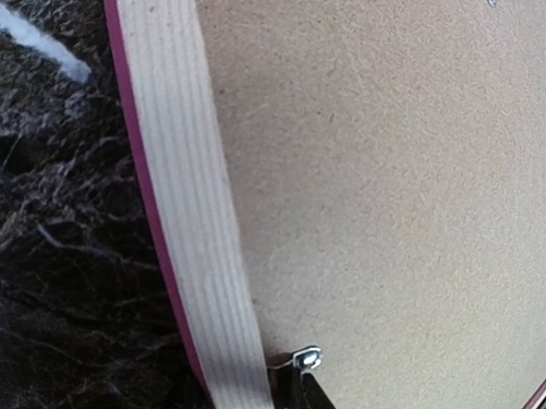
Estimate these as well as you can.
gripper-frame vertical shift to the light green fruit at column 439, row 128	No light green fruit visible
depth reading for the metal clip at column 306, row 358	10.0 cm
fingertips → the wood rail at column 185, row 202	5.6 cm
